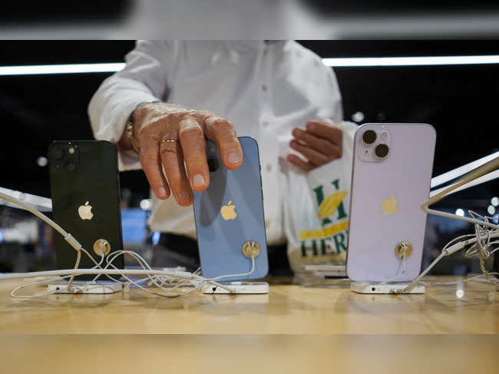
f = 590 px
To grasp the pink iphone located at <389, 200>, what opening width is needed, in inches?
Best guess: 2.9 inches.
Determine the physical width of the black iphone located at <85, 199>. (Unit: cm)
6.9 centimeters wide.
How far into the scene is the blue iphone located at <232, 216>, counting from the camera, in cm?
Maybe 60.1 centimeters.
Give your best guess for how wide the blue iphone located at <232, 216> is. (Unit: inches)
Around 2.7 inches across.
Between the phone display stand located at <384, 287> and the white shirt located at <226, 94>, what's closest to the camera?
The phone display stand sits closer.
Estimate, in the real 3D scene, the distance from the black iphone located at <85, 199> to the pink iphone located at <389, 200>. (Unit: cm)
The distance is about 31.6 centimeters.
